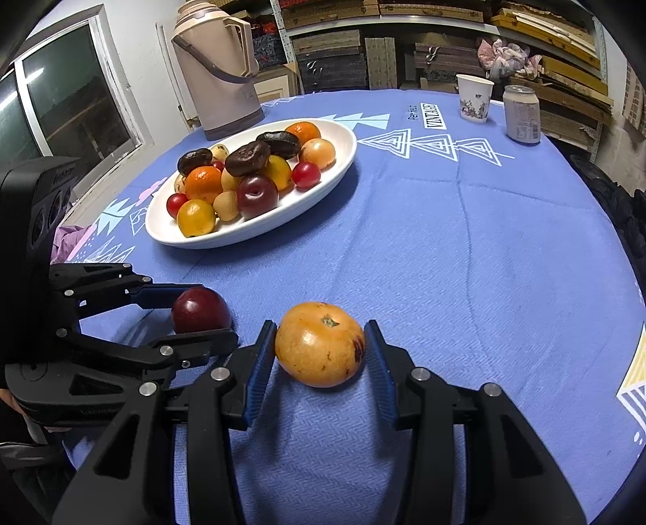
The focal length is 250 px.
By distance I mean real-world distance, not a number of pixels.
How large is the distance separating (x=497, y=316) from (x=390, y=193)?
14.5cm

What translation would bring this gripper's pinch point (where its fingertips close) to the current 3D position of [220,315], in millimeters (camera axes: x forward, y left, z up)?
(12, 61, 6)

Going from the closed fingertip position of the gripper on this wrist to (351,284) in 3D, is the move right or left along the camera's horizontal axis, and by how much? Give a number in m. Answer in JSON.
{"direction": "right", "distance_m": 0.020}

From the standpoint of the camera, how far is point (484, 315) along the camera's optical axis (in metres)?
0.126

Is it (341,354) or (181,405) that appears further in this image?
(341,354)

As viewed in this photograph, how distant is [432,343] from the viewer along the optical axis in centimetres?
12.5

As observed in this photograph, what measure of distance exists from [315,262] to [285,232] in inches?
1.87

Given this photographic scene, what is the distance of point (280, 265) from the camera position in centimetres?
18.7

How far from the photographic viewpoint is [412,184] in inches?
8.78

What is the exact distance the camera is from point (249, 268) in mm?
192

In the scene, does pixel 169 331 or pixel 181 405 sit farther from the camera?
pixel 169 331

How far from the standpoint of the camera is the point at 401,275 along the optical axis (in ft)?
0.524

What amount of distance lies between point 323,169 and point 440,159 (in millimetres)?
140

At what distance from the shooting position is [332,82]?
114.2 centimetres

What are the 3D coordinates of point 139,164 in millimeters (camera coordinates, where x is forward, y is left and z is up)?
(1081, 1055, 594)

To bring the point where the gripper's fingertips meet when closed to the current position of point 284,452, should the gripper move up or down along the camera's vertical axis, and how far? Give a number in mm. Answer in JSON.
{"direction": "down", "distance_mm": 59}

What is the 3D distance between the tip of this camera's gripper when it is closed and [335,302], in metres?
0.032

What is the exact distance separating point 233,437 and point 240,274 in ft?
0.398

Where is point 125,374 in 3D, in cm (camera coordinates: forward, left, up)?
(8.3, 9.3, -5.2)

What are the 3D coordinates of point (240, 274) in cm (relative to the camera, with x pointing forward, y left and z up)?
(19.0, 6.2, -0.6)

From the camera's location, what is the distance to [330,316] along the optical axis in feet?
0.378

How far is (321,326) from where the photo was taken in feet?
0.355

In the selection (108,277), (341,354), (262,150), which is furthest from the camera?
(262,150)

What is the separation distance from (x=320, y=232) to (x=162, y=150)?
1.545m

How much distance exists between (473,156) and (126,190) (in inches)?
26.21

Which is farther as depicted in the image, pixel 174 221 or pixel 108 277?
pixel 174 221

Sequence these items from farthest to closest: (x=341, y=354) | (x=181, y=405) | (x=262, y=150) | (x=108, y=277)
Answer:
(x=262, y=150) → (x=108, y=277) → (x=341, y=354) → (x=181, y=405)
